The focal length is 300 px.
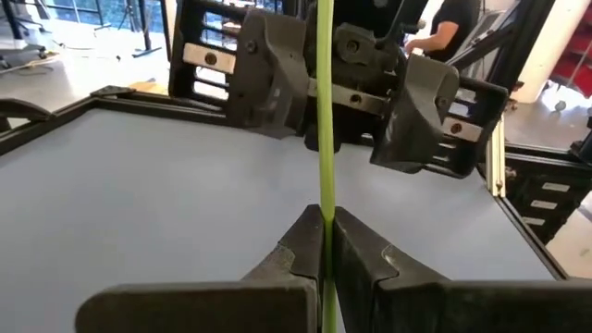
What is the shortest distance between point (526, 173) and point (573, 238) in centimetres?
184.4

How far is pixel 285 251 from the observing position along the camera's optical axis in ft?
0.235

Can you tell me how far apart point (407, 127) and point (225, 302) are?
4.85 inches

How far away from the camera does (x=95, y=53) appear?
3.736m

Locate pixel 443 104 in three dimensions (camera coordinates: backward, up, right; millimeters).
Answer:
(-148, 32, 72)

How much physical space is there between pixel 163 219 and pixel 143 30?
15.278ft

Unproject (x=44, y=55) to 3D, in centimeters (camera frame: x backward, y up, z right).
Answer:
(-338.7, 130.7, -290.4)

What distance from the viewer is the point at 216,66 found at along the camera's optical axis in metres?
0.152

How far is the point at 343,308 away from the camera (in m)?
0.084

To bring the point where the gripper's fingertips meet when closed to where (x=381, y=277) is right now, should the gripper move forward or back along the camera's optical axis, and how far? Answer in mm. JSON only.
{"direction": "back", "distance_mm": 51}

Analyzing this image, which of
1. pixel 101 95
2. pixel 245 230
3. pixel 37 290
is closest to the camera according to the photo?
pixel 37 290

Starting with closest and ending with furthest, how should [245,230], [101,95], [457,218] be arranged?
[245,230] → [457,218] → [101,95]

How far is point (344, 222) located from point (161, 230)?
305 millimetres

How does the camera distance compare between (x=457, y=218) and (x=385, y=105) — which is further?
(x=457, y=218)

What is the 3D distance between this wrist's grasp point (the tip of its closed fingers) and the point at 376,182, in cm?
37.7

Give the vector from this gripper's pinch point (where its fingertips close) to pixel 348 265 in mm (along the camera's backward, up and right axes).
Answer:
(33, -5, 3)

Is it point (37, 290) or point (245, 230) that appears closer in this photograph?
point (37, 290)

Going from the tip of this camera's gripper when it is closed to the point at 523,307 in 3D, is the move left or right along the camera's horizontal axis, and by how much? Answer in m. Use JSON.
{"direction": "right", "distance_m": 0.017}

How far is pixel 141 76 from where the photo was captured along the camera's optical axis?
3261 mm

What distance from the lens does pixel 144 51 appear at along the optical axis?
3914mm

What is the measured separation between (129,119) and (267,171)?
306mm

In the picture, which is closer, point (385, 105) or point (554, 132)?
point (385, 105)

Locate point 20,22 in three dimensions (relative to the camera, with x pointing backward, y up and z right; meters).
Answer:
(-3.711, 1.831, -3.470)

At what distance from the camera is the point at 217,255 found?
0.316 m

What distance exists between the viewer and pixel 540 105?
3723mm

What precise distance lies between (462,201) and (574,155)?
0.333 meters

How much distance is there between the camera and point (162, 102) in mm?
615
